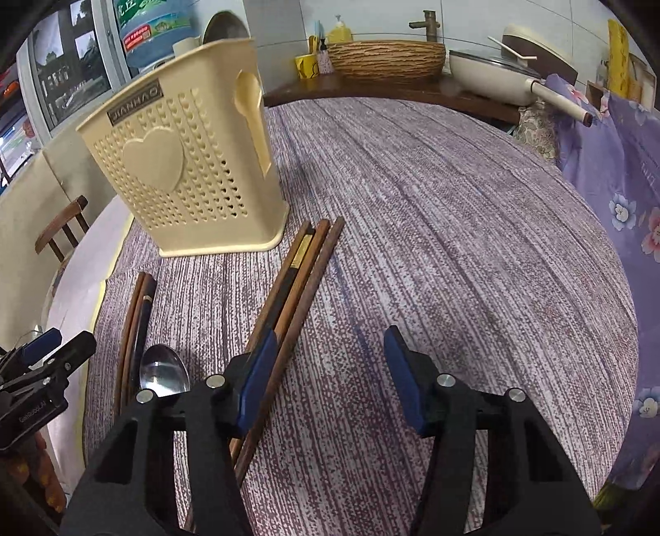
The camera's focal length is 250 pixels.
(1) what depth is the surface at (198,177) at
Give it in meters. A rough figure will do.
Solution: 0.14 m.
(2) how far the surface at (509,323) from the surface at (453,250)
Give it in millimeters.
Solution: 69 mm.
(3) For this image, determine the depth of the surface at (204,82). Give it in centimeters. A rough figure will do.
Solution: 9 cm.
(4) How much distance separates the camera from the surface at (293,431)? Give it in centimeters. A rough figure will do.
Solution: 11 cm.
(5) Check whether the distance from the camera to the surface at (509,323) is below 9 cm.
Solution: No.
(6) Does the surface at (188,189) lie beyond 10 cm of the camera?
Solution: Yes.
